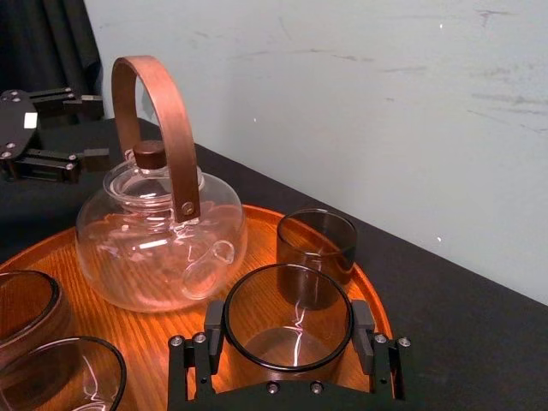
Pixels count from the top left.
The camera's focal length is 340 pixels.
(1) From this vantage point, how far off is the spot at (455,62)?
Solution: 29.3 cm
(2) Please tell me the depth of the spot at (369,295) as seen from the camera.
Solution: 28.4 cm
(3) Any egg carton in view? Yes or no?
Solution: no
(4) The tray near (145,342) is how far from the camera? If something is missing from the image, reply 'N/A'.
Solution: 25.2 cm
